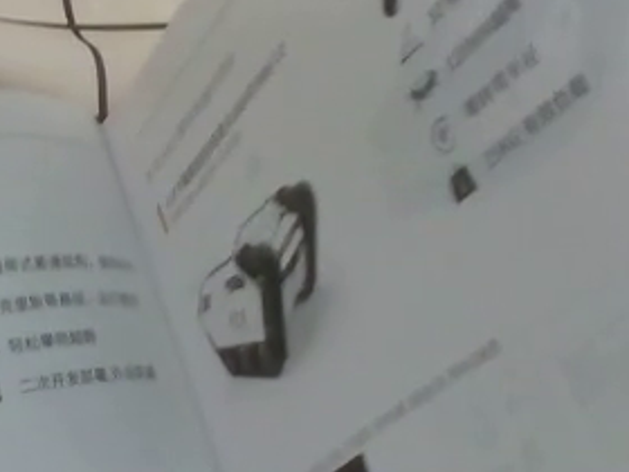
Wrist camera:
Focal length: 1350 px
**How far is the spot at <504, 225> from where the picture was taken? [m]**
Depth: 0.289 m.

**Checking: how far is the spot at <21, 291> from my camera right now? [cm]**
The spot at <21, 291> sits about 37.8 cm away.

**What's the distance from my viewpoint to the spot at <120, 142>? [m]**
The spot at <120, 142> sits about 0.417 m away.

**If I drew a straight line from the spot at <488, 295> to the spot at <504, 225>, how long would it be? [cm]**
Close to 1.6 cm.

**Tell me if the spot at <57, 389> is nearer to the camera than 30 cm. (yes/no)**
No

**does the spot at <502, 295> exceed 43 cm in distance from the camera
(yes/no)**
No

